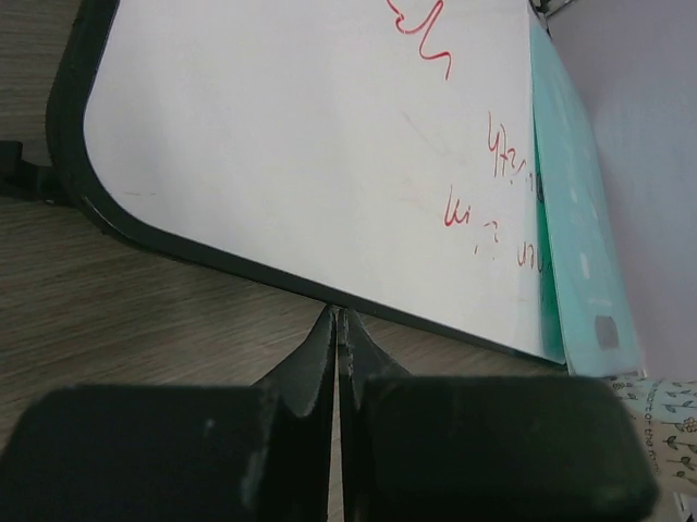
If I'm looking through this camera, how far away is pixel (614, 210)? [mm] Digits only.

537

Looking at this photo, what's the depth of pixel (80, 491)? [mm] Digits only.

29

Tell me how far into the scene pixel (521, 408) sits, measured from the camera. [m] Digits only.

0.033

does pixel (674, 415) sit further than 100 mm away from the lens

yes

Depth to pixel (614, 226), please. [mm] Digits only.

541

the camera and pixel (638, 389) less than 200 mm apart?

no

